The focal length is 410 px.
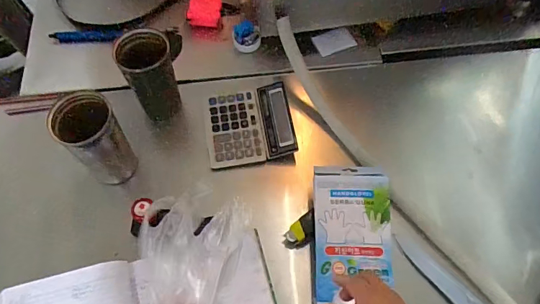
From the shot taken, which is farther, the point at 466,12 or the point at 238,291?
the point at 466,12

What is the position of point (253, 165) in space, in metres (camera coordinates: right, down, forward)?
(-0.029, 0.023, 0.701)

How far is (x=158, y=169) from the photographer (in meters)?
0.721

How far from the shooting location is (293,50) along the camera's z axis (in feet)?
2.391

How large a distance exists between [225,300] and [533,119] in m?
0.624

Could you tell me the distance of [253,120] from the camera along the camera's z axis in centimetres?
73.3

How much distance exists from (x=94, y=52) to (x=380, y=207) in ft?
1.962

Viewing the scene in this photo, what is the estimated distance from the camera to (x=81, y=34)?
0.819m

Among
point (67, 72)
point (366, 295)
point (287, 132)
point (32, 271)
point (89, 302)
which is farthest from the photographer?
point (32, 271)

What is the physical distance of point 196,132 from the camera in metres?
0.724

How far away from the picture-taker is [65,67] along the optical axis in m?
0.785

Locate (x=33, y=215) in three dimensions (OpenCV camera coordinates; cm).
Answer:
(-60.9, 16.4, 106.6)

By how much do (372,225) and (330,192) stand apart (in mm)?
78

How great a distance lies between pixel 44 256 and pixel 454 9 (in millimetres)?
1174

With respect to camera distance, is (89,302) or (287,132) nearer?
(89,302)

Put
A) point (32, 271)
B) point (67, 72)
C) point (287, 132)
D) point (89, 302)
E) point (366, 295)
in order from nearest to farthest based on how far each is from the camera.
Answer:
point (366, 295)
point (89, 302)
point (287, 132)
point (67, 72)
point (32, 271)

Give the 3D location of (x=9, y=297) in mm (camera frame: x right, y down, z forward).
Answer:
(-344, 193, 547)

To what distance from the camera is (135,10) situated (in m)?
0.848

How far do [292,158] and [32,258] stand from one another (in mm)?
806

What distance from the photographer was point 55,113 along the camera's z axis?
571 millimetres

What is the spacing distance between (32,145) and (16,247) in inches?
10.68

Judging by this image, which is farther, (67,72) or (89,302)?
(67,72)

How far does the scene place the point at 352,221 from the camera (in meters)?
0.608
